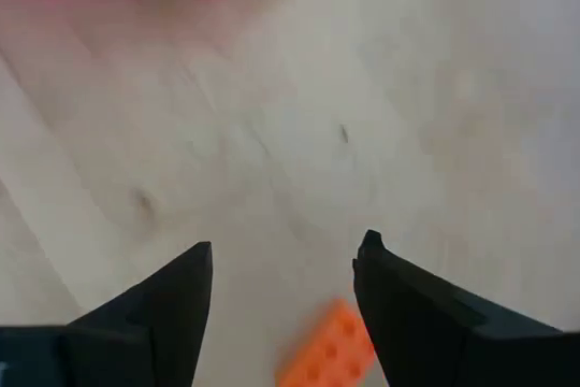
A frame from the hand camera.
Relative to the gripper, the orange block seen at (331, 346) is on the right.
